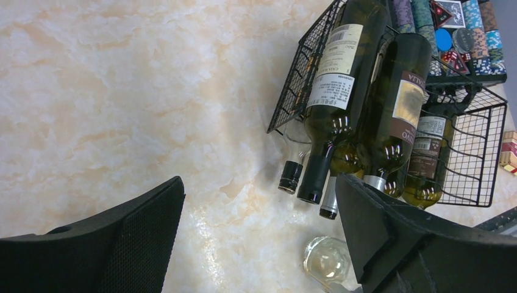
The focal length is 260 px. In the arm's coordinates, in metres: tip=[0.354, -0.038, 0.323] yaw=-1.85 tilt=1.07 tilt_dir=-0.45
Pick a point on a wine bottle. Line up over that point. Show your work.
Wine bottle: at (343, 74)
Going straight down, the gripper lands at: (209, 188)
Error right in the picture ≈ 0.144 m
Error up in the picture ≈ 0.139 m
Picture right, in the arm's axes = (cos(yaw), sin(yaw)) = (cos(-1.85), sin(-1.85)) = (-0.276, -0.961)
Picture up, in the arm's axes = (-sin(yaw), cos(yaw)) = (0.961, -0.276)
Move = error right × picture right + error up × picture up = 0.144 × (-0.276, -0.961) + 0.139 × (0.961, -0.276) = (0.094, -0.177) m
Goal = tip + move = (0.354, -0.038) + (0.094, -0.177) = (0.448, -0.215) m
Distance to move = √(0.094² + (-0.177)²) = 0.200 m
Lined up to begin with (within 0.02 m)? 0.200 ≥ 0.02, so no
